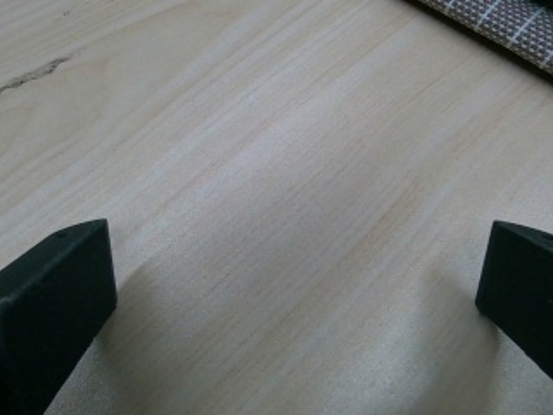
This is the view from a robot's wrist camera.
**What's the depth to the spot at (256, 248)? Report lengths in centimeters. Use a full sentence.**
By my estimate, the spot at (256, 248) is 11 cm from the camera.

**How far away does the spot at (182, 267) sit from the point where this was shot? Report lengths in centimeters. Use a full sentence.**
The distance between the lens and the spot at (182, 267) is 10 cm.

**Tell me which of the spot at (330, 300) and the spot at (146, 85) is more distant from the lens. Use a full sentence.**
Comparing the spot at (330, 300) with the spot at (146, 85), the object at greater depth is the spot at (146, 85).

